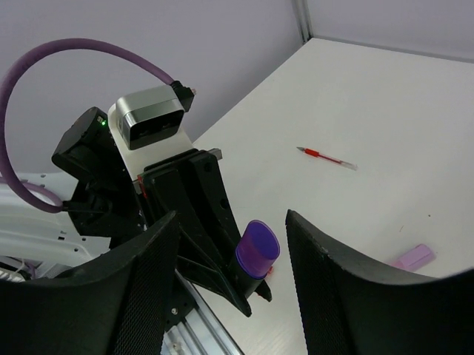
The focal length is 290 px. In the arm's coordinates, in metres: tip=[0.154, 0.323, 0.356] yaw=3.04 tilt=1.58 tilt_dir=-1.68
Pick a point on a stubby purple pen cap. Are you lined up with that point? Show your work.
Stubby purple pen cap: pixel (257, 251)
Spot straight below the gripper: (250, 243)
Gap right in the picture ~ 0.003 m
Gap up in the picture ~ -0.004 m
Picture right, in the arm's axes = (cos(yaw), sin(yaw)) = (cos(3.04), sin(3.04)) = (-0.995, 0.101)
Picture up, in the arm's axes = (-sin(yaw), cos(yaw)) = (-0.101, -0.995)
Move = gap right * picture right + gap up * picture up = 0.003 * (-0.995, 0.101) + (-0.004) * (-0.101, -0.995) = (-0.003, 0.004) m
New position = tip + move = (0.154, 0.323) + (-0.003, 0.004) = (0.151, 0.327) m
Length of the move = sqrt((-0.003)**2 + 0.004**2) = 0.005 m
Lined up (within 0.02 m)? 0.005 < 0.02, so yes
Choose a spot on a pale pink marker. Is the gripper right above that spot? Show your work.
Pale pink marker: pixel (420, 255)
Spot straight below the gripper: (250, 243)
Gap right in the picture ~ 0.151 m
Gap up in the picture ~ 0.098 m, ignoring height (the point only appears below the landing spot because of the viewpoint)
Picture right, in the arm's axes = (cos(yaw), sin(yaw)) = (cos(3.04), sin(3.04)) = (-0.995, 0.101)
Picture up, in the arm's axes = (-sin(yaw), cos(yaw)) = (-0.101, -0.995)
Move = gap right * picture right + gap up * picture up = 0.151 * (-0.995, 0.101) + 0.098 * (-0.101, -0.995) = (-0.160, -0.082) m
New position = tip + move = (0.154, 0.323) + (-0.160, -0.082) = (-0.006, 0.241) m
Length of the move = sqrt((-0.160)**2 + (-0.082)**2) = 0.180 m
Lined up (within 0.02 m)? 0.180 >= 0.02, so no
